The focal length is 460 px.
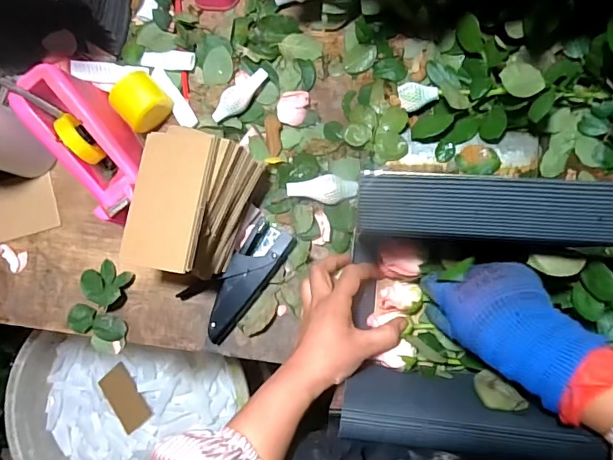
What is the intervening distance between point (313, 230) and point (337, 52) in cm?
22.0

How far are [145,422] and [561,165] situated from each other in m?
0.939

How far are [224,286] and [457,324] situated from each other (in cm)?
26.6

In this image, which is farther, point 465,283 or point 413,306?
point 413,306

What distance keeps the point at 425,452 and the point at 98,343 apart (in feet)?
1.320

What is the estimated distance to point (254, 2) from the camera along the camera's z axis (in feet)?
1.906

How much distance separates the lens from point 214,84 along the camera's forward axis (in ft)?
1.877

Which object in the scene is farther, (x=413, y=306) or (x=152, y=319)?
(x=152, y=319)

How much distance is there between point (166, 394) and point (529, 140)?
865mm

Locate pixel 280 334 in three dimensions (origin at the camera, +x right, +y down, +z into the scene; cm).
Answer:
(-3.1, 12.6, 55.7)

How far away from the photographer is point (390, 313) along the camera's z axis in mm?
496

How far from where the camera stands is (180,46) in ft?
1.904

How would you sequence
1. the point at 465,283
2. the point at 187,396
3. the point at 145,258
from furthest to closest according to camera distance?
the point at 187,396 > the point at 145,258 > the point at 465,283

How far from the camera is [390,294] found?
49.2cm

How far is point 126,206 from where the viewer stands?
479 mm

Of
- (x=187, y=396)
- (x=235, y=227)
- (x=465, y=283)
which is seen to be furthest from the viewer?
(x=187, y=396)

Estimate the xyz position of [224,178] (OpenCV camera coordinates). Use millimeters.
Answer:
(-85, -53, 475)

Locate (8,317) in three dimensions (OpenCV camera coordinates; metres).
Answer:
(-0.383, 0.112, 0.590)

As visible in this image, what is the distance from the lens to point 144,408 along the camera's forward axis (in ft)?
3.314

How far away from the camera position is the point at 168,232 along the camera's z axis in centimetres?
46.6

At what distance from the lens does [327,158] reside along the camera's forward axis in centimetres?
55.6

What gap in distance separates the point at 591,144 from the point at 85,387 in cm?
110.0

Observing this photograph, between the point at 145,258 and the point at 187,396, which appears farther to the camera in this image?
the point at 187,396
